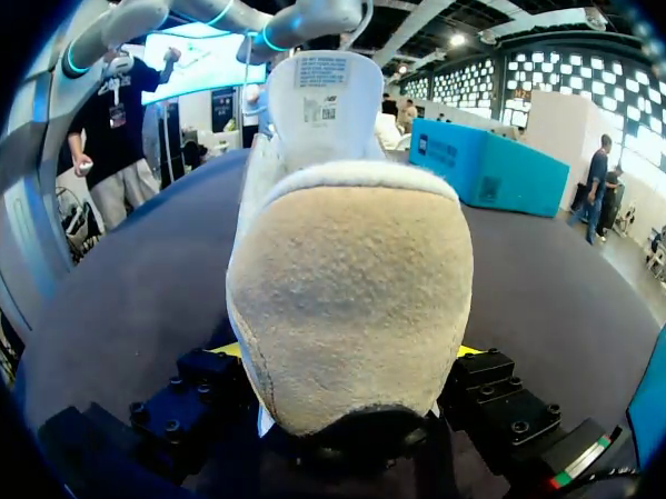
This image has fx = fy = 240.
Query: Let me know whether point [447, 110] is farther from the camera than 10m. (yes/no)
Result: no
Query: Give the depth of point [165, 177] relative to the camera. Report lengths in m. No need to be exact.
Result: 1.94m
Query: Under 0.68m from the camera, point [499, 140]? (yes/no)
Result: yes
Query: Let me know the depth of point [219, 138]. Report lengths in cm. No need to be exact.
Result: 375cm
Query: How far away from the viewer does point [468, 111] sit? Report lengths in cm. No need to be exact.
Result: 506cm
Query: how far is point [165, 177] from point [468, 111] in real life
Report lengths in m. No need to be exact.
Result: 7.23m
